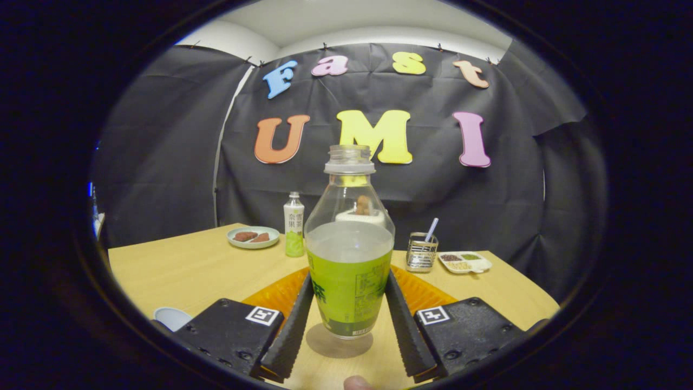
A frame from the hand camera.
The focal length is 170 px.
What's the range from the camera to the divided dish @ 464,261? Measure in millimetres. Approx. 400 millimetres
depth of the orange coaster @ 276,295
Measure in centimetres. Approx. 9.1 centimetres
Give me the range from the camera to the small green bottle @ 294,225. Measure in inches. Approx. 18.2 inches
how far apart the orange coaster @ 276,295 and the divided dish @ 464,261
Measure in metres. Approx. 0.511 metres
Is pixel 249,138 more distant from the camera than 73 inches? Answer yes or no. No
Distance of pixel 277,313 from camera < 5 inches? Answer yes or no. Yes
